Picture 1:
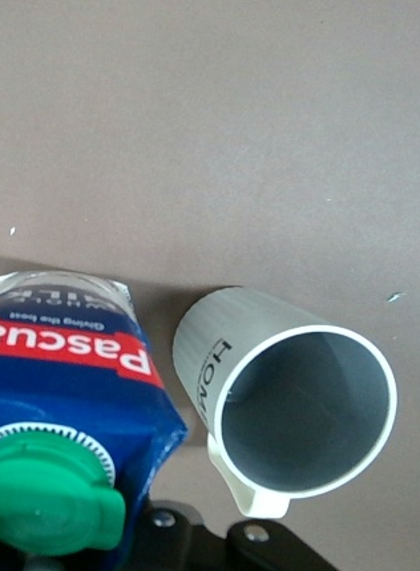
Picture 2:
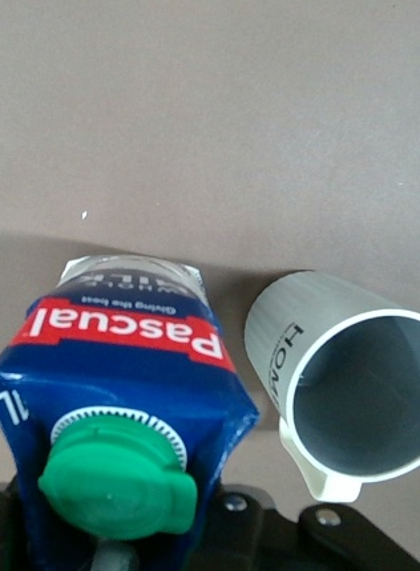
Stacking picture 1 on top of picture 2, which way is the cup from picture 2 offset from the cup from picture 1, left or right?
Right

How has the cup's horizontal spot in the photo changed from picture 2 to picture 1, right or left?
Left

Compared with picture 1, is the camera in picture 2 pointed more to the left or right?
Left

